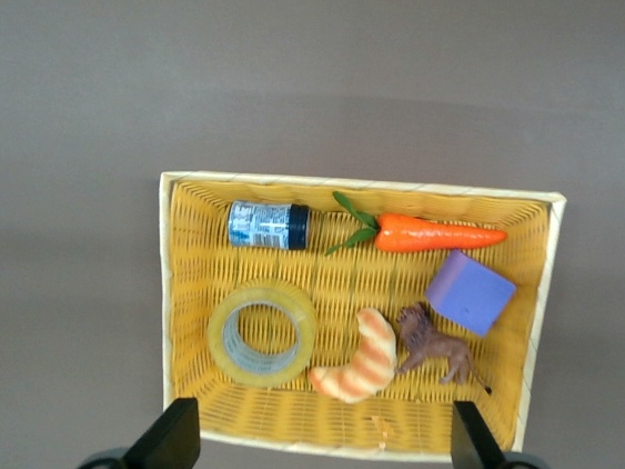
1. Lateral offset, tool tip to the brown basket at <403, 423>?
Right by 65 mm.
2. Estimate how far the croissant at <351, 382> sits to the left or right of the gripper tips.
Right by 6 mm.
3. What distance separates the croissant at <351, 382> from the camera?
Approx. 478 mm.
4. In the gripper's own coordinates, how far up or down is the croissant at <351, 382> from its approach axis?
Down by 119 mm.
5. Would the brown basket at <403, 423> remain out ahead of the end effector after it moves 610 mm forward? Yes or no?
No.
